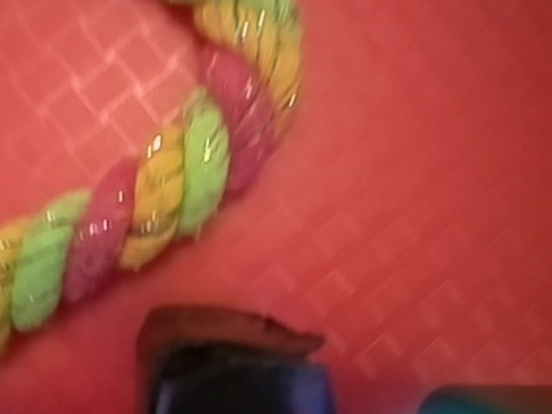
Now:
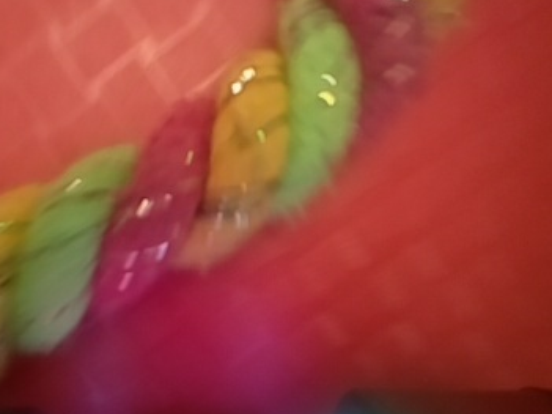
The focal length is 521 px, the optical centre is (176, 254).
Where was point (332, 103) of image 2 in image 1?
moved
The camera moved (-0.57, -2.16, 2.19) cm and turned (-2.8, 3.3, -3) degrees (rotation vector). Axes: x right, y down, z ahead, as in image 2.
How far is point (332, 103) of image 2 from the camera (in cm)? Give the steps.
Same point in image 1: it moved, so can't triangulate
Depth by eye ≈ 6.4 cm
